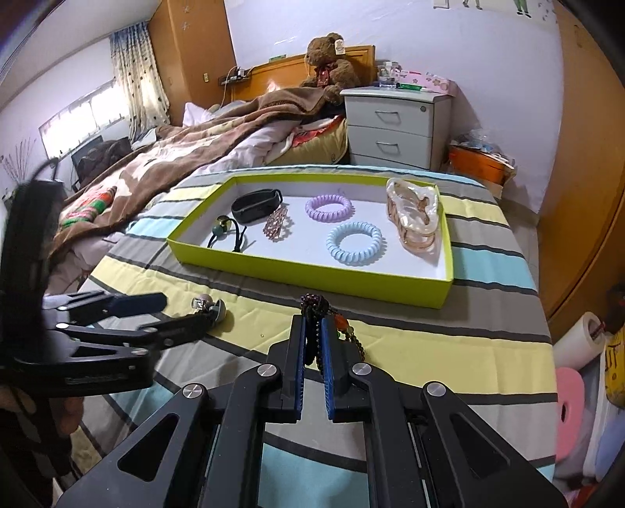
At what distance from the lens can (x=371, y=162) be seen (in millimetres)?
995

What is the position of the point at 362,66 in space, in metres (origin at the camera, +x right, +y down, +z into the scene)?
(0.286, -1.082, 0.979)

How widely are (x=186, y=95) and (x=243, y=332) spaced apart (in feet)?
7.64

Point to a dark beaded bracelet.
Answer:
[315, 307]

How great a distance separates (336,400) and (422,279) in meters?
0.11

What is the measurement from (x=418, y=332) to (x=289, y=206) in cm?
21.4

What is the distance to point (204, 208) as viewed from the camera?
28.5 cm

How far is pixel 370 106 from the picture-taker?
807 millimetres

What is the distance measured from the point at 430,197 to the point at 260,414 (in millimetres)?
226

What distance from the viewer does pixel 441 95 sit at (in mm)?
712

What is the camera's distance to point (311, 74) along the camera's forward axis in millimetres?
1228

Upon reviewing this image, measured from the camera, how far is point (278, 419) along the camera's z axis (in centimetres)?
6.3

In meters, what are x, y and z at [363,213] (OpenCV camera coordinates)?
(0.061, -0.056, 0.267)

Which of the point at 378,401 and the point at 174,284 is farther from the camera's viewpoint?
the point at 174,284

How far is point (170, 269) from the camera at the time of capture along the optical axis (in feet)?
0.81

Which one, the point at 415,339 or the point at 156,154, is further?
the point at 156,154

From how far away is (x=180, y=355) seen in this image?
168 millimetres

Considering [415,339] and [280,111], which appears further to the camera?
[280,111]

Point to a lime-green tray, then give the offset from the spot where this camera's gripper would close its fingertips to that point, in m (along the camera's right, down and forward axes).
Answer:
(308,275), offset (-0.003, -0.026, 0.057)
